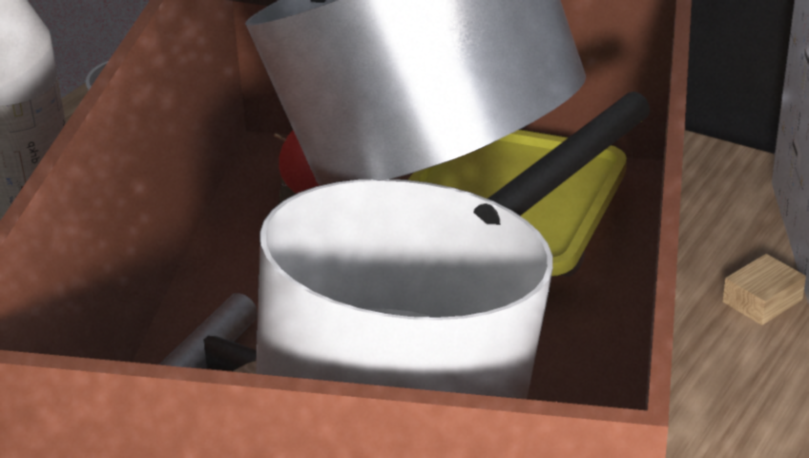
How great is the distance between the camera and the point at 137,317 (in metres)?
1.163

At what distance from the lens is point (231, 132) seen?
1.377 meters

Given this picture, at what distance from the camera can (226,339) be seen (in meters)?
1.151

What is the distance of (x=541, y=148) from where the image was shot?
52.30 inches

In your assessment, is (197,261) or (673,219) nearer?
(673,219)

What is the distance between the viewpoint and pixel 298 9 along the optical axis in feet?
3.574

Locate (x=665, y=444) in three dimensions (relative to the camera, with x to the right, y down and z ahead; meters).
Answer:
(0.130, 0.107, 0.772)

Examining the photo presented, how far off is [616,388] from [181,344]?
31.7cm

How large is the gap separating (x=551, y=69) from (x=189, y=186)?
40.1 centimetres

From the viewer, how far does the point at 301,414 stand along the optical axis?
803 mm

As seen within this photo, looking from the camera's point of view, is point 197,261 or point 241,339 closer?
point 241,339

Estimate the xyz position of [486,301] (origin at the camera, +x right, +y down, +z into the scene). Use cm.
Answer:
(5.2, 4.6, 98.4)

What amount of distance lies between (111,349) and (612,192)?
16.77 inches

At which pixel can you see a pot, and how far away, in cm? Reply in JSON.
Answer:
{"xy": [417, 275], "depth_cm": 100.1}

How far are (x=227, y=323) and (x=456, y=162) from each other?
0.271 m

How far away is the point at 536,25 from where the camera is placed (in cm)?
96.6

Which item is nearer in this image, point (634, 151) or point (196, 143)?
point (196, 143)

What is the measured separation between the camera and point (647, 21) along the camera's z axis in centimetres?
129.2
